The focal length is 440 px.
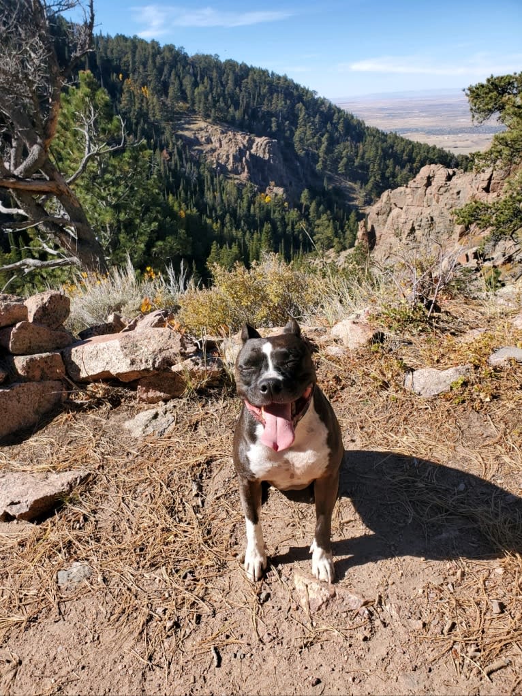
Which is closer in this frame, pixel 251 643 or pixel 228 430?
pixel 251 643

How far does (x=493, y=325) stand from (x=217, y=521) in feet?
9.06

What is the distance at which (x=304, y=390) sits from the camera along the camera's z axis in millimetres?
1808

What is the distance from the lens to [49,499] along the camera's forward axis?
243 centimetres

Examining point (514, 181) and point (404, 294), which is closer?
point (404, 294)

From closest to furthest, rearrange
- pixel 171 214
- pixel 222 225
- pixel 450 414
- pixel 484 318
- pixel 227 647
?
pixel 227 647 → pixel 450 414 → pixel 484 318 → pixel 171 214 → pixel 222 225

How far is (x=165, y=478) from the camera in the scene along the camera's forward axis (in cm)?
263

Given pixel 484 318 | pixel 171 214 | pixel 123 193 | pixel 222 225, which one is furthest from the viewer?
pixel 222 225

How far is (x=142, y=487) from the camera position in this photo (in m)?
2.58

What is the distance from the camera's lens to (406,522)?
229cm

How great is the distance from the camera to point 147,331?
332 cm

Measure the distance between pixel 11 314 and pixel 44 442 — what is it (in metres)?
0.99

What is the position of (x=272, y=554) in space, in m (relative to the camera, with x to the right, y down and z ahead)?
(0.05, 1.00, 2.16)

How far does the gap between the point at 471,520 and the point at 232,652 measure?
4.40ft

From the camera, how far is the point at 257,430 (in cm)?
188

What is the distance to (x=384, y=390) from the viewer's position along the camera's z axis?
3277 millimetres

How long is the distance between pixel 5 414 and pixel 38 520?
3.09ft

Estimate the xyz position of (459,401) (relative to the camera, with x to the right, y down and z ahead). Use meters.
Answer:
(1.35, 0.36, 3.02)

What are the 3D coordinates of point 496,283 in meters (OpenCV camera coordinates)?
(2.58, -0.71, 4.88)

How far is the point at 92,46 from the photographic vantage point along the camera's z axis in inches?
361

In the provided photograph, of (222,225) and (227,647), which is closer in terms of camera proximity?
(227,647)

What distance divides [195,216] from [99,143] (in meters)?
41.1

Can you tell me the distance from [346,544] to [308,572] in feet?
0.88
